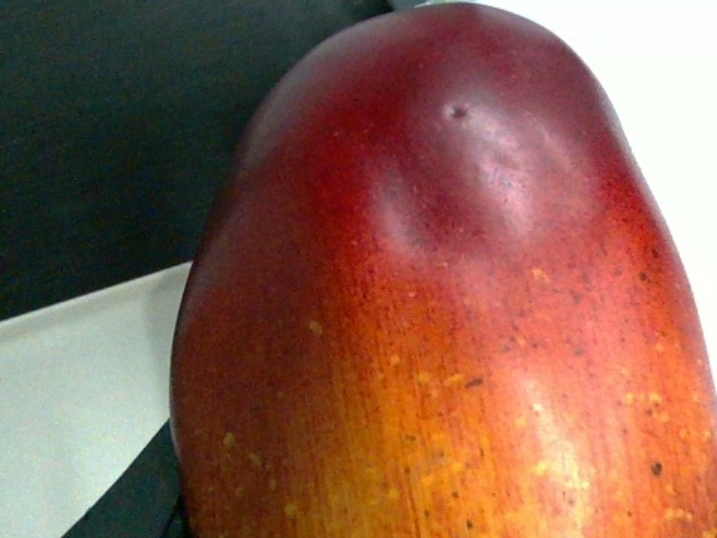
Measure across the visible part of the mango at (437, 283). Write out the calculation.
Physical span ≈ 6.1 cm
Opposite edges: (187, 283), (687, 283)
Span in pixels = 687 - 187 = 500 px
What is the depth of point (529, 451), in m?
0.059
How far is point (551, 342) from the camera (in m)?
0.061
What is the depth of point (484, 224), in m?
0.065
